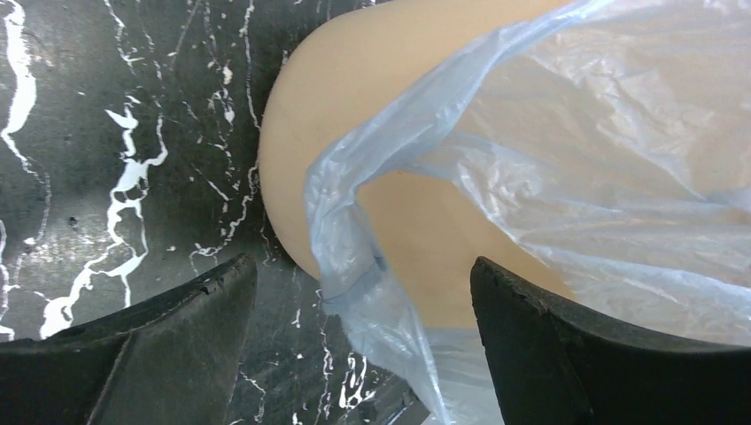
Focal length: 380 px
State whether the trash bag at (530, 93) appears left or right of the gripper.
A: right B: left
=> A: right
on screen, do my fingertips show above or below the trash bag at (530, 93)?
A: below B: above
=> A: below
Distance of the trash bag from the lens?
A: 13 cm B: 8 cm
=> A: 13 cm
